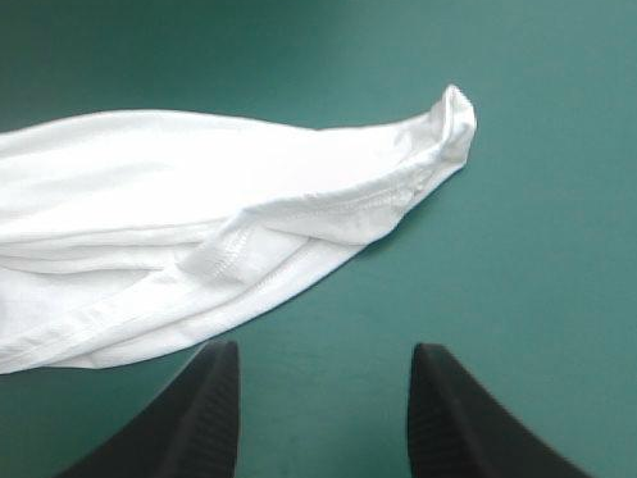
Prompt: What is the direct line distance between the spot at (24,46) and the spot at (599,82)?
[A] 71.0 centimetres [B] 35.9 centimetres
Response: [B]

Prompt: Tell me the distance from the viewpoint to the spot at (24,46).
[A] 24.9 centimetres [B] 41.6 centimetres
Response: [B]

Prompt: What's the distance between the spot at (533,121) and the spot at (282,282)?
[A] 16.9 centimetres [B] 9.0 centimetres [C] 2.6 centimetres [D] 4.8 centimetres
Response: [A]

Prompt: Camera distance of the spot at (533,121)?
[A] 21.2 centimetres [B] 36.0 centimetres
Response: [B]

Prompt: Distance from camera to the spot at (272,386): does it exceed 20 centimetres?
[A] No [B] Yes
Response: [B]

Prompt: how far away is the spot at (599,82) from the camera in this shot
[A] 36.4 centimetres [B] 21.4 centimetres
Response: [A]

Prompt: Compute the depth of the spot at (154,245) in camera coordinates.
[A] 34.8 centimetres [B] 17.8 centimetres [C] 68.0 centimetres [D] 132.9 centimetres
Response: [A]

Prompt: The spot at (537,5) is less than 100 centimetres from camera, true?
[A] Yes [B] No
Response: [A]

